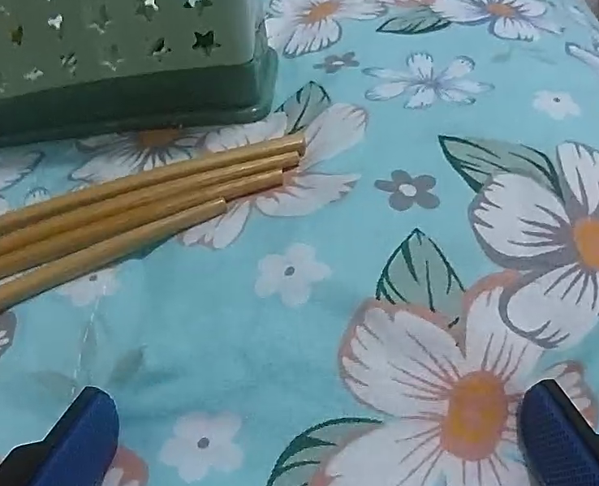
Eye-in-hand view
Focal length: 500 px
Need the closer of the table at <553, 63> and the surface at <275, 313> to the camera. The surface at <275, 313>
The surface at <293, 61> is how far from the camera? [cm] 20.0 cm
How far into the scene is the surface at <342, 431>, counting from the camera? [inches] 3.8 in
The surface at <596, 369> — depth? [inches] 3.9 in
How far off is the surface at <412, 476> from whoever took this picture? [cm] 8.9 cm
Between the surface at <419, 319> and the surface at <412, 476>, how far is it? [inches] 1.5 in
